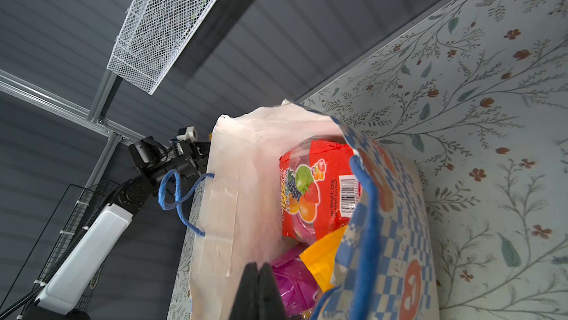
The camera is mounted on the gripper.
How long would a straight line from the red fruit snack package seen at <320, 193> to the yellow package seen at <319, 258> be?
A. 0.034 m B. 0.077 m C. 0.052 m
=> B.
